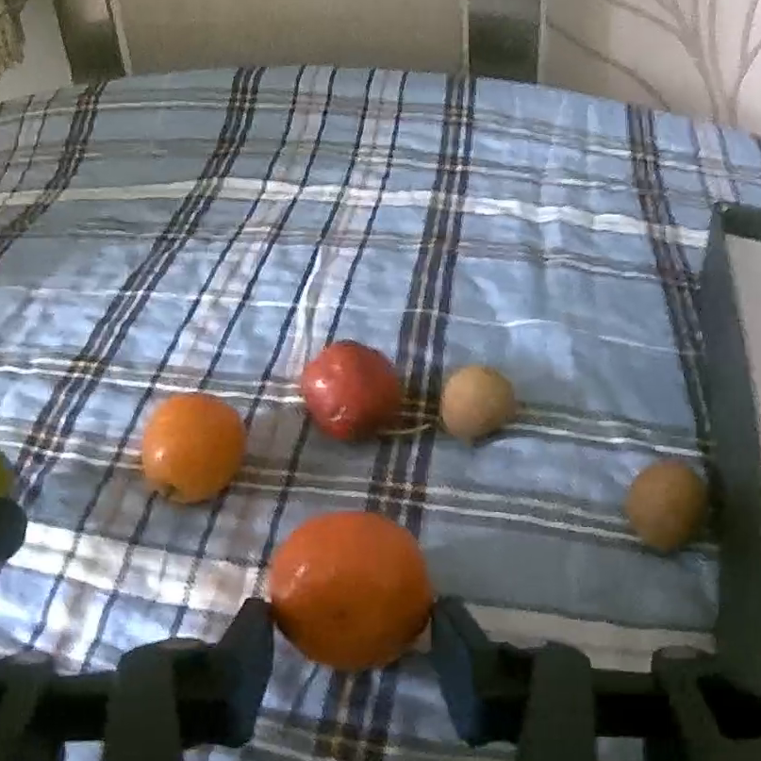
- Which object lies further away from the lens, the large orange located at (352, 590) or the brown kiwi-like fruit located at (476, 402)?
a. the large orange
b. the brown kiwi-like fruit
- b
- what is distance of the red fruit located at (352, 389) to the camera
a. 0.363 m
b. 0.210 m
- b
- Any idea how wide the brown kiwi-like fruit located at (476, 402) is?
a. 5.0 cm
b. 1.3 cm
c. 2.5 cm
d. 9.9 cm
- c
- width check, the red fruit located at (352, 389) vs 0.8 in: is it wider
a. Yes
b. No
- a
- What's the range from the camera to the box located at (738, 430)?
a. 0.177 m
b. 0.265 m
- a
